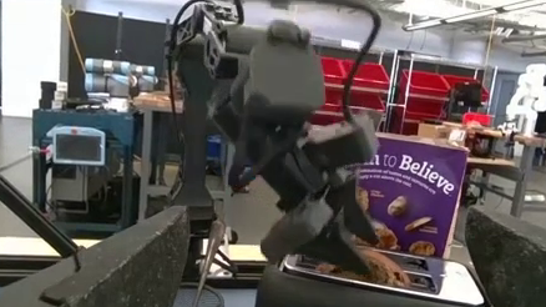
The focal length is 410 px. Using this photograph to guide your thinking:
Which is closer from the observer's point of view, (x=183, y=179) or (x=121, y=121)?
(x=183, y=179)

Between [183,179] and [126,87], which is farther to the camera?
[126,87]

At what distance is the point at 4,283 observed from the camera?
24.48 inches

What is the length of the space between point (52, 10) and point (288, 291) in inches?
220.83

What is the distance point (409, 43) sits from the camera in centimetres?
501.8

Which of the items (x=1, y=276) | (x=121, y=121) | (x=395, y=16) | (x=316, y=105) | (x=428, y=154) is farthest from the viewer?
(x=395, y=16)

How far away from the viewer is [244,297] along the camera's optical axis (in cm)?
65.9

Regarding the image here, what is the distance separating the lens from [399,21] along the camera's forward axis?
4991mm

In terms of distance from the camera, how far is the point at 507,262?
0.281 ft

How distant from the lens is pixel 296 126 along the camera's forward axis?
336 millimetres

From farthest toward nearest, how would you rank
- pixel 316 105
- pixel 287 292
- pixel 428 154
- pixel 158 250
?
pixel 428 154 > pixel 287 292 > pixel 316 105 > pixel 158 250

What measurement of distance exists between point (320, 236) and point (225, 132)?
0.133m

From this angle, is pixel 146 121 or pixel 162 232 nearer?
pixel 162 232

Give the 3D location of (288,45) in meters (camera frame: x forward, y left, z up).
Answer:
(0.325, -0.013, 0.088)

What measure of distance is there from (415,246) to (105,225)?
2.585 meters

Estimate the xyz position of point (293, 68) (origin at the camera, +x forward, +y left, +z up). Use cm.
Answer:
(32.0, -1.7, 6.8)

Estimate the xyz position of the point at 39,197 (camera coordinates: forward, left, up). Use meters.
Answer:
(2.590, 1.486, -0.281)

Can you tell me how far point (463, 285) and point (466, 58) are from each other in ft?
17.720

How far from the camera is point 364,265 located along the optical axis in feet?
1.255

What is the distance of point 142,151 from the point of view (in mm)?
2703

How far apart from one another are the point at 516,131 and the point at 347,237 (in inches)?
131.61

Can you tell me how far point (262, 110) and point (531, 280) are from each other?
0.806 feet

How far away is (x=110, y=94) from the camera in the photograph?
265.1 centimetres
